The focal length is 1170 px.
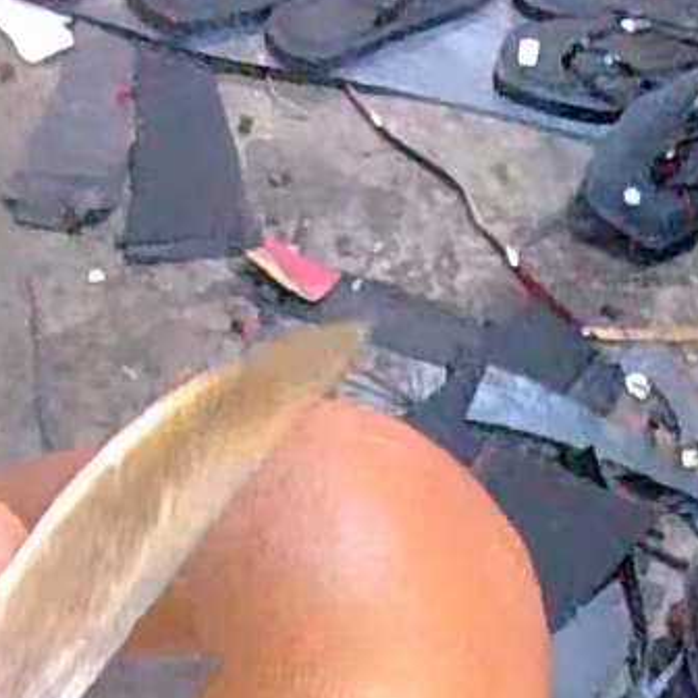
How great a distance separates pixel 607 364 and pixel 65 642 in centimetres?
63.8

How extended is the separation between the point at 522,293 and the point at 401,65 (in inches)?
8.31

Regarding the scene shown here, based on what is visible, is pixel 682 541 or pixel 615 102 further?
pixel 615 102

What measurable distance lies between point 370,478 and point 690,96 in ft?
2.30

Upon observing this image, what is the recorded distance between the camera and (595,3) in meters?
0.92

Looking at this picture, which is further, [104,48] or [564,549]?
[104,48]

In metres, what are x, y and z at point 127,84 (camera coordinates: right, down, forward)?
(-0.160, -0.191, 0.852)

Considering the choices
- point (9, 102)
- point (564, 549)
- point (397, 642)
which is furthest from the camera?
point (9, 102)

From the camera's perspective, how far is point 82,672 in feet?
0.55

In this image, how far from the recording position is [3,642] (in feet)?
0.51

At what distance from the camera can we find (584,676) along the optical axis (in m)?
0.62

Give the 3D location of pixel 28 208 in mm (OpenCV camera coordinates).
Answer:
(-210, -92, 773)

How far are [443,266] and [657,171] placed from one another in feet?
0.58

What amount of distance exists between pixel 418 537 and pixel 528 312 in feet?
1.81

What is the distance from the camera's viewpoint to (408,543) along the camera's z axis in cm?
23.5

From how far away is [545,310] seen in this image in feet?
2.54

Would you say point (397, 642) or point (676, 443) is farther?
point (676, 443)

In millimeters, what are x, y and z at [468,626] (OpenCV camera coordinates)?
(25, 58, 243)

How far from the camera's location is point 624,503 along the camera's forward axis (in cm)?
69.0

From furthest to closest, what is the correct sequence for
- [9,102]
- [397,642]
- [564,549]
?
[9,102], [564,549], [397,642]

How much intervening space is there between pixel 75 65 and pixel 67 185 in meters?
0.12

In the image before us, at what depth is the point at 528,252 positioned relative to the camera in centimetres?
82.0

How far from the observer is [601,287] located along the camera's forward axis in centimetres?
80.0
